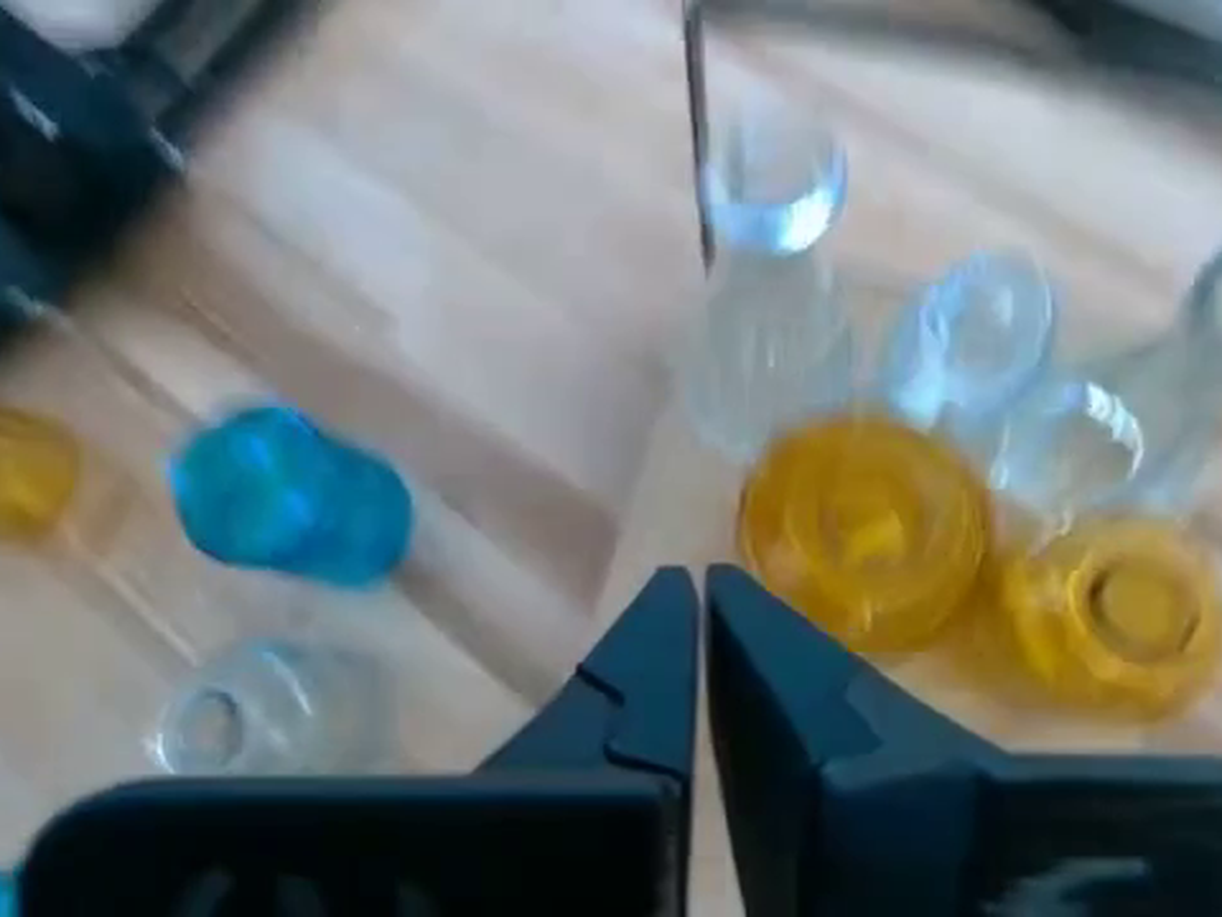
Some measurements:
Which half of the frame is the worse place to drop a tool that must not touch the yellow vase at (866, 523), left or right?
Right
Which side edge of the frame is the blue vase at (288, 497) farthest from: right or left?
Right
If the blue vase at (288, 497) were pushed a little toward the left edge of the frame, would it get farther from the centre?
Yes
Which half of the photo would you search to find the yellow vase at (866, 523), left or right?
Right
